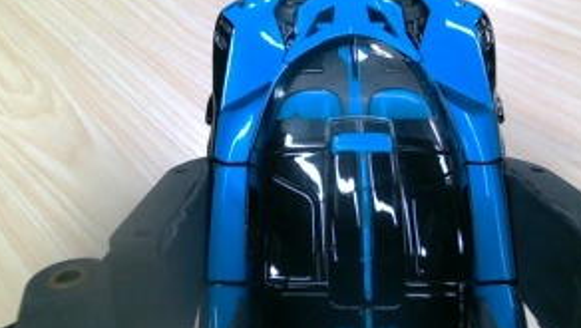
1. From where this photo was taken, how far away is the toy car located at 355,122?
80 mm
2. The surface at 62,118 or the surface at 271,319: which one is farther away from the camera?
the surface at 62,118
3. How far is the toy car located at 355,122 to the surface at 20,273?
228 mm
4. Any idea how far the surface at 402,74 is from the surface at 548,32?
252 mm
